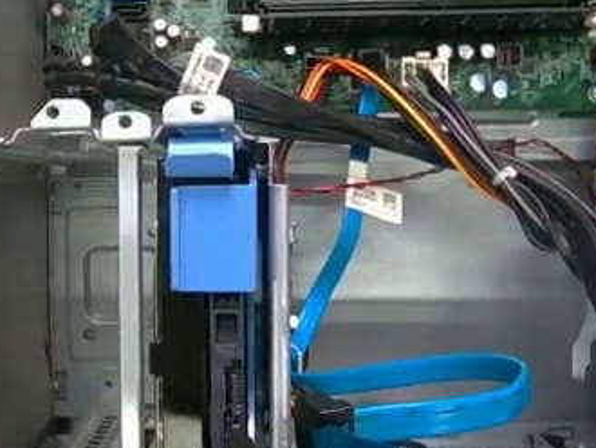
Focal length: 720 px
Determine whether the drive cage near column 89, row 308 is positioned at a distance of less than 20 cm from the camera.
No

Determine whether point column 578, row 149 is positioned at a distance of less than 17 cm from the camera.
No

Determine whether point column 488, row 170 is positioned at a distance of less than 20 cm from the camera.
No

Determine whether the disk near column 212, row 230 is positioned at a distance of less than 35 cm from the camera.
Yes

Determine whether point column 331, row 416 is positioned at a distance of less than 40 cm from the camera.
Yes

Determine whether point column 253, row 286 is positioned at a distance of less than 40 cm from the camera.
Yes

